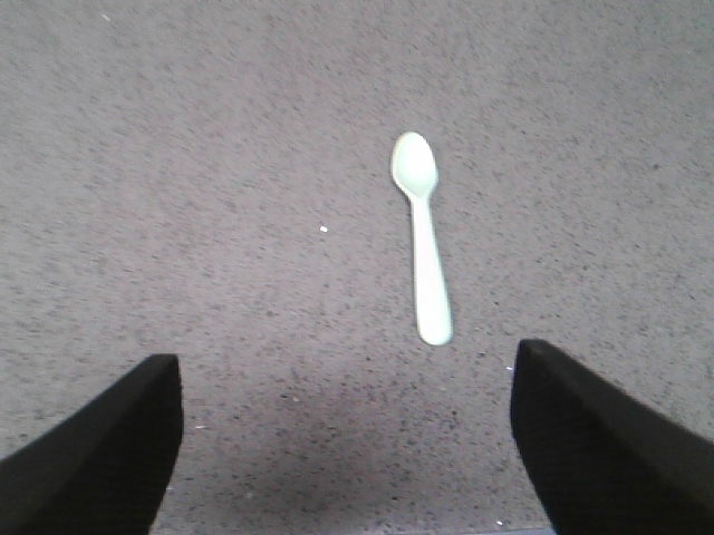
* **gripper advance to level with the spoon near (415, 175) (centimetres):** 27.9
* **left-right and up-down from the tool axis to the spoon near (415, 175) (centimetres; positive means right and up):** [+5.4, -2.7]
